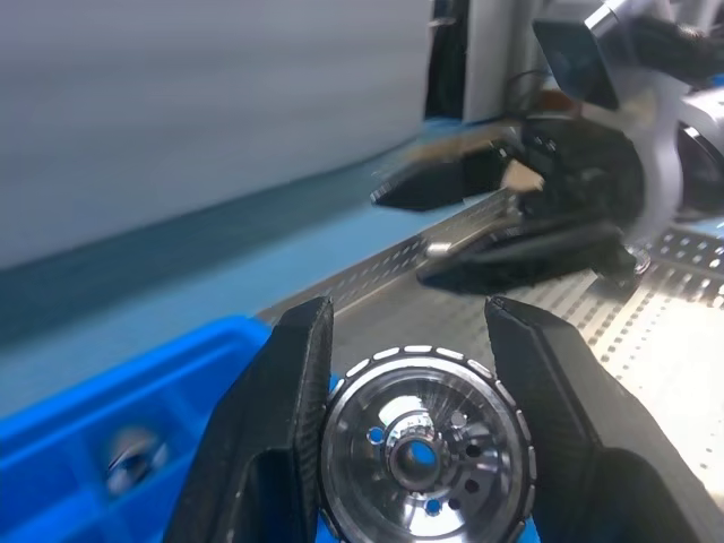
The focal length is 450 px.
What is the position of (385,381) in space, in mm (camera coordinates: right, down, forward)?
(4, 19, 79)

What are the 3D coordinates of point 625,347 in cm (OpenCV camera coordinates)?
(20.6, 5.8, 34.3)

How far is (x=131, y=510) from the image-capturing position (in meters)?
0.21

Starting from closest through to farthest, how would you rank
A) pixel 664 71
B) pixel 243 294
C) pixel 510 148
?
1. pixel 664 71
2. pixel 510 148
3. pixel 243 294

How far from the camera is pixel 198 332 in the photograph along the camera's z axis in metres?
0.27

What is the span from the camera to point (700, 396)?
0.29m

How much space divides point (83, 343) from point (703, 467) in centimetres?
44.6

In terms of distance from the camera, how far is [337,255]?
0.49 metres

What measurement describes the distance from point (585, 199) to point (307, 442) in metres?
0.16

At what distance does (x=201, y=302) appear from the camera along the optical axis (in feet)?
1.37

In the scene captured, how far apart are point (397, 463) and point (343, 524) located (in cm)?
1.3

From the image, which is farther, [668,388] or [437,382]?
[668,388]

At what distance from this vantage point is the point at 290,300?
353 millimetres

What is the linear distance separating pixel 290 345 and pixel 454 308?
0.34 m

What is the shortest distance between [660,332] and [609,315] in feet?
0.13

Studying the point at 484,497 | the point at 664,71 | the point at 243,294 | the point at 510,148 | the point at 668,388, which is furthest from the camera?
the point at 243,294

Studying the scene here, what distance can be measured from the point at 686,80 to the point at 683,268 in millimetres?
355

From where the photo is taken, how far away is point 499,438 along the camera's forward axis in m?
0.07

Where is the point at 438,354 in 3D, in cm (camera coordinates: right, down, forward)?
(1.4, 1.4, 7.9)

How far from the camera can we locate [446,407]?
0.08 meters

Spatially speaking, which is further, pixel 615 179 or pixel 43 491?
pixel 43 491

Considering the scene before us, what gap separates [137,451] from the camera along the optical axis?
246 mm

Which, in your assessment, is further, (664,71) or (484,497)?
(664,71)
